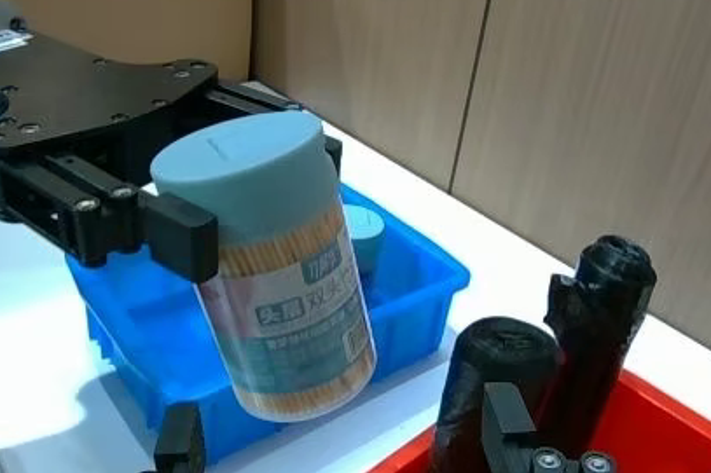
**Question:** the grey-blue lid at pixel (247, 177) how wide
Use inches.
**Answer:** I'd put it at 1.5 inches.

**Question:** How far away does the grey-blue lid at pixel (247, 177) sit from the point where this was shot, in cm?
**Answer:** 16.7 centimetres from the camera.

